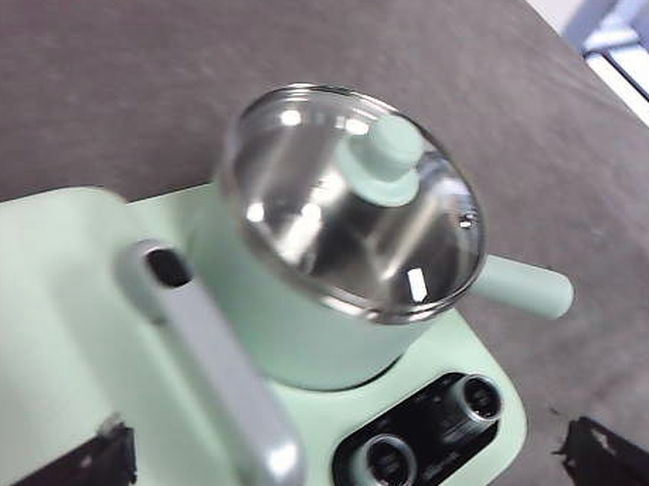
How far is the steamer @ (299, 322) beyond where the jaws currently end, along the gripper axis? Tell me briefly.
Roughly 188 mm ahead of the tips.
Is the knob @ (386, 163) to your left, gripper-wise?
No.
Find the left/right offset of the steamer @ (299, 322) relative to the tips of the gripper. Tell me briefly.
Best guess: 27 mm left.
lateral offset of the lid @ (347, 200) from the gripper fingers? Tell me briefly.
Should be 3 mm left.
In the wrist camera's image, what's the vertical gap between the knob @ (386, 163) and the gripper's pointing direction? Answer in a sentence.
Go 16 mm up.
